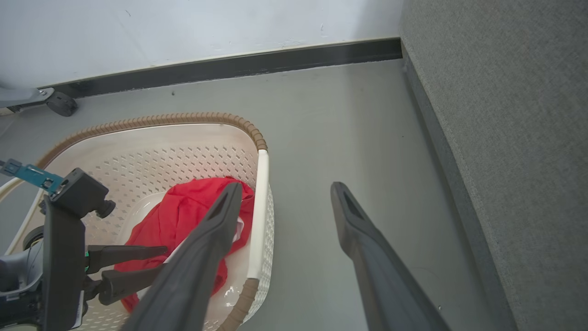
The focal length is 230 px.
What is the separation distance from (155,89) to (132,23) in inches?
5.97

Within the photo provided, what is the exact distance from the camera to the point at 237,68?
513 millimetres

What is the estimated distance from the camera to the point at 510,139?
0.158 metres

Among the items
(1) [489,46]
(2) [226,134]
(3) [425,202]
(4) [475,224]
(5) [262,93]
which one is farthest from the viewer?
(5) [262,93]

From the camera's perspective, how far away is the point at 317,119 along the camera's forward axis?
1.432ft

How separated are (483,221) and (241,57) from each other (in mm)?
516

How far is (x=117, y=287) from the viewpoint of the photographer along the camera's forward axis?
198 millimetres

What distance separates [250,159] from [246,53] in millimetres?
317

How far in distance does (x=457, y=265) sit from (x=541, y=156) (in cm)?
20.4

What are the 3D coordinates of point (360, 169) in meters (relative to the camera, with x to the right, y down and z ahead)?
(0.110, -0.023, 0.374)

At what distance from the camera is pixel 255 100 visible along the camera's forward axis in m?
0.487

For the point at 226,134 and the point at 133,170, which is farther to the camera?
the point at 133,170

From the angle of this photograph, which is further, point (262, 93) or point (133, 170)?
point (262, 93)

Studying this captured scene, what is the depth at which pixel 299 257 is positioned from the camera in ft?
1.060

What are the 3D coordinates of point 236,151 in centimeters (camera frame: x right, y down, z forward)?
(-7.7, -4.2, 30.3)

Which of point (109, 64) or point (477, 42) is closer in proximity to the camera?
point (477, 42)

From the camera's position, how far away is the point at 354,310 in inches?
11.11

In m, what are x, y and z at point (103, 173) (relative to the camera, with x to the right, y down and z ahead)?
(-0.283, -0.014, 0.326)

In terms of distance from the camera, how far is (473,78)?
0.193 metres

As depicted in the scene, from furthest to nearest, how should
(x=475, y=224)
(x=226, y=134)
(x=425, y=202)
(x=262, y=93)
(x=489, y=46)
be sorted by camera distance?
(x=262, y=93)
(x=425, y=202)
(x=226, y=134)
(x=475, y=224)
(x=489, y=46)

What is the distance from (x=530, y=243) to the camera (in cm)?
14.3

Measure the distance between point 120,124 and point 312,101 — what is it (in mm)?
327

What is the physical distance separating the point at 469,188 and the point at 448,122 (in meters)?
0.075
